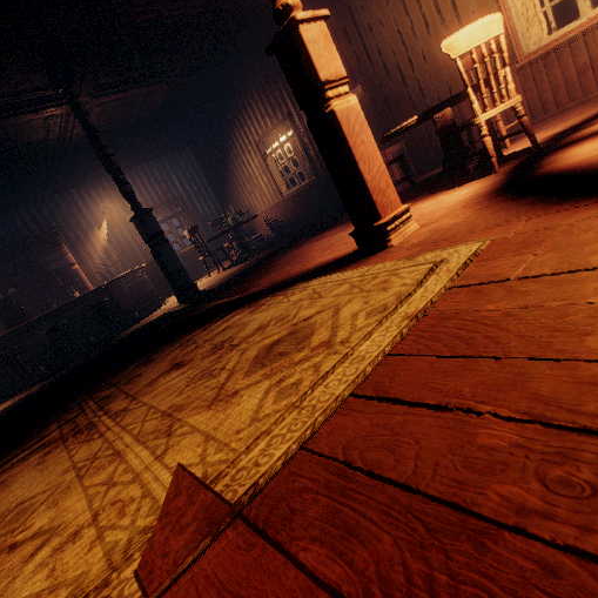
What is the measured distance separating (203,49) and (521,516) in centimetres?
868

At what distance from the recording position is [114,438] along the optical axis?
1740 millimetres

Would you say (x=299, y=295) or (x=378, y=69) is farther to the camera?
(x=378, y=69)

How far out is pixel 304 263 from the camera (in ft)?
13.3

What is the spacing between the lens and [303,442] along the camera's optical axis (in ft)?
3.55

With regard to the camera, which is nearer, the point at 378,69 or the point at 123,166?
the point at 378,69

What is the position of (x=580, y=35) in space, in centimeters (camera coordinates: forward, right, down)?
(500, 354, -331)

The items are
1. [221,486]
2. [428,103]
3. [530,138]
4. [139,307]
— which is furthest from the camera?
[139,307]

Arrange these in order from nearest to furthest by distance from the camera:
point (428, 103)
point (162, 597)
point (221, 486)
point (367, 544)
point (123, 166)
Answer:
point (367, 544), point (162, 597), point (221, 486), point (428, 103), point (123, 166)

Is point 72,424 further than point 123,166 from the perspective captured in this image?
No

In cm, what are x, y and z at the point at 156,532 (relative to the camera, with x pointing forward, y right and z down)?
(96, -38, 62)

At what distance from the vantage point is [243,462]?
1.09 m

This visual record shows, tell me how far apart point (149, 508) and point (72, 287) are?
997cm

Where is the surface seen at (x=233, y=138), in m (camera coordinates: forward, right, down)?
(10.51, -1.86, -4.48)

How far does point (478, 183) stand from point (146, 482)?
3.51 metres

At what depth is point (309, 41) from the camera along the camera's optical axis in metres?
2.55

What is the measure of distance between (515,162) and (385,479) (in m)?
3.68

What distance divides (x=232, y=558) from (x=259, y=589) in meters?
0.12

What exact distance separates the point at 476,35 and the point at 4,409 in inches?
256

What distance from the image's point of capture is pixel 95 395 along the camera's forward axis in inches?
109

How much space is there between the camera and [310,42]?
8.37ft

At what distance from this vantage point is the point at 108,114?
7673 mm

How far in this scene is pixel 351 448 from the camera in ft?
3.16
